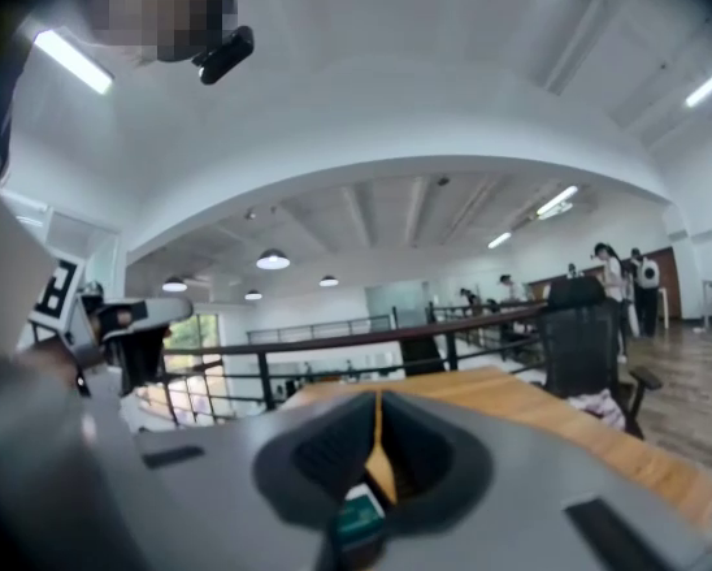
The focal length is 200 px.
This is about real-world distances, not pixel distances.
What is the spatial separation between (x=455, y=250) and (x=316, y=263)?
4831 mm

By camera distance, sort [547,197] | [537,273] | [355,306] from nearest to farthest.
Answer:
[547,197], [537,273], [355,306]

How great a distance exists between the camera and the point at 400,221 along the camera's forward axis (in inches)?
213.72

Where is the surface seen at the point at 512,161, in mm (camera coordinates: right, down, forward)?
(1219, -1020, 1130)

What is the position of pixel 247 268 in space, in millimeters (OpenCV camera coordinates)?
(-3994, -638, 6824)

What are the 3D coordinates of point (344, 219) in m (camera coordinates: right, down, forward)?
(-0.315, -1.789, 5.166)

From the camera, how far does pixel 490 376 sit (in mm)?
678

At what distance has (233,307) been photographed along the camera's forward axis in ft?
21.629

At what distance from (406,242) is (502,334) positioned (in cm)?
474.6

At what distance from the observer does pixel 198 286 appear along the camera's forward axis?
6.014 metres

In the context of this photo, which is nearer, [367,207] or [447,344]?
[447,344]

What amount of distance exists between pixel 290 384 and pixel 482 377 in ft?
23.743

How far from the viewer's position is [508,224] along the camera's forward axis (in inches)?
190.96

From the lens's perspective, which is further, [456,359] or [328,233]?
[328,233]

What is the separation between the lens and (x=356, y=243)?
675.9 cm

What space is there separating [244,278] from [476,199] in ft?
26.294

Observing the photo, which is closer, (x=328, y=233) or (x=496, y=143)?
(x=496, y=143)

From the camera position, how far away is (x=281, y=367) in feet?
21.365

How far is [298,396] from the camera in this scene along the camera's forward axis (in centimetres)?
83.4

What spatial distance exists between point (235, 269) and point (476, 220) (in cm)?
805.0

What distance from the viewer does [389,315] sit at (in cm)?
642.8

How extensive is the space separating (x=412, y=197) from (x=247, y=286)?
6596mm

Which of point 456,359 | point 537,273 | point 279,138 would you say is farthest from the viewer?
point 537,273
